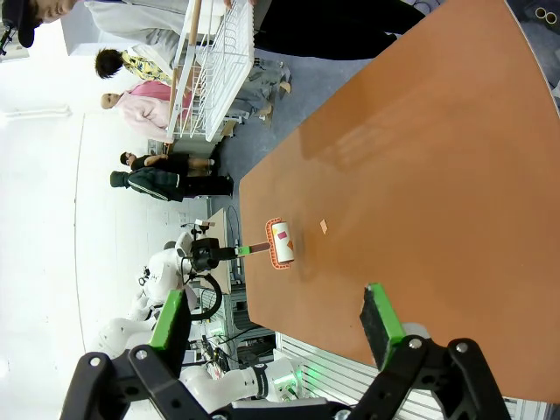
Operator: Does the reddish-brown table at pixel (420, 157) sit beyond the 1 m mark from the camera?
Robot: No
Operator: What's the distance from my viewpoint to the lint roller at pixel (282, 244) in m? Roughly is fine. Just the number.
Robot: 0.8
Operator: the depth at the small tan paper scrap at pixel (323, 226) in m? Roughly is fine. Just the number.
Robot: 0.8
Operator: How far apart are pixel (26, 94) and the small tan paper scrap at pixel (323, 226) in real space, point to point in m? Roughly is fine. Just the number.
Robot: 3.9
